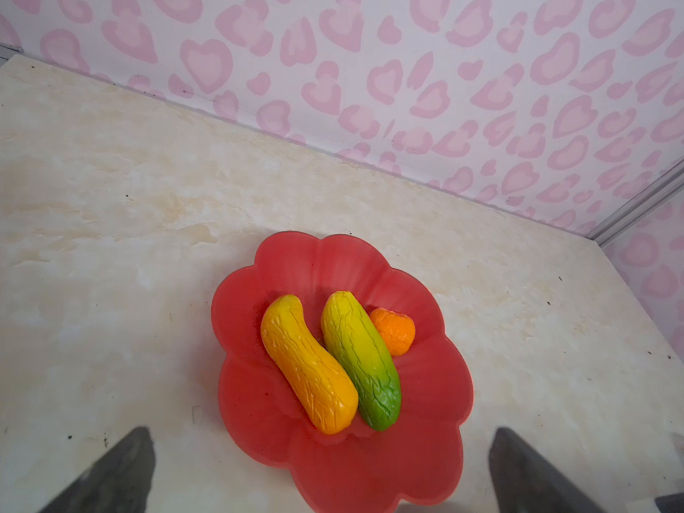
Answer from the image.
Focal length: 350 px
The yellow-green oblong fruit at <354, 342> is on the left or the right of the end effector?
Right.
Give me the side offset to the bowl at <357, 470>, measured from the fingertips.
Right: 33 millimeters.
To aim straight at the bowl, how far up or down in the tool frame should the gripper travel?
Down: 190 millimeters.
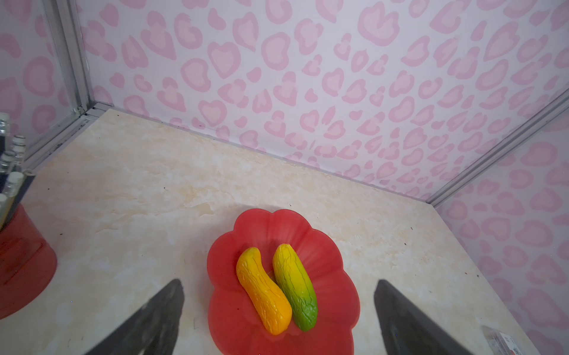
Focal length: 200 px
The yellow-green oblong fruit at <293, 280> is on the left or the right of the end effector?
Right.
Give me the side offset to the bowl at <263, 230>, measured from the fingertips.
Left: 23 millimeters.
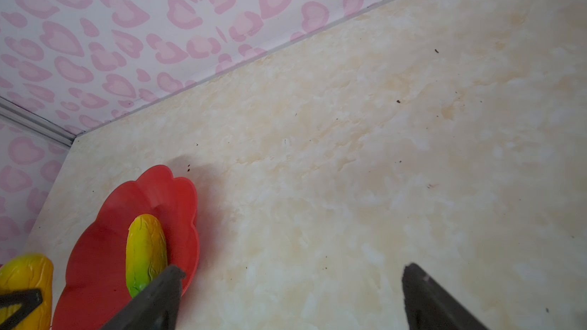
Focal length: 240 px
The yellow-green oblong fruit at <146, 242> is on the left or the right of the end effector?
Left.
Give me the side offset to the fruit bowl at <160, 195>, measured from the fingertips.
Left: 211 millimeters.
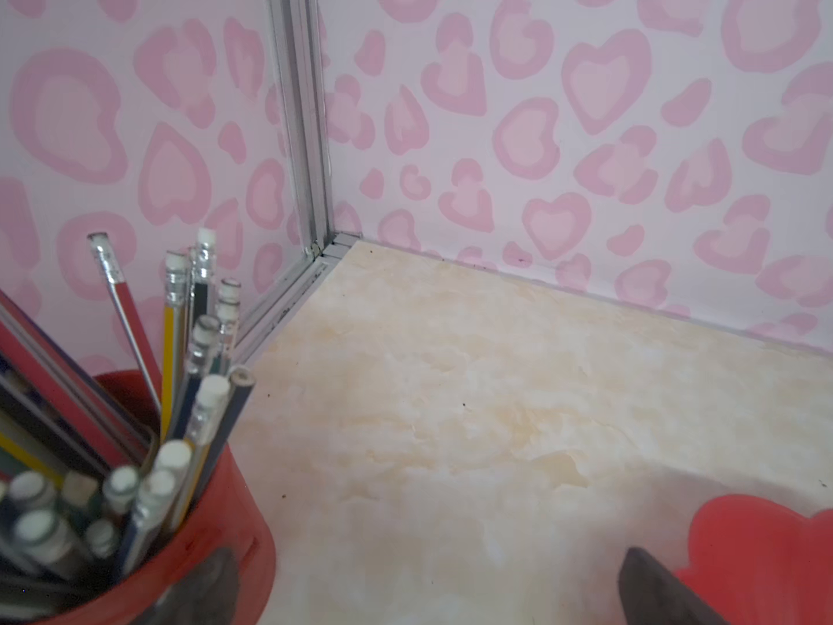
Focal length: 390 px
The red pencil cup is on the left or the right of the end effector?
Left.
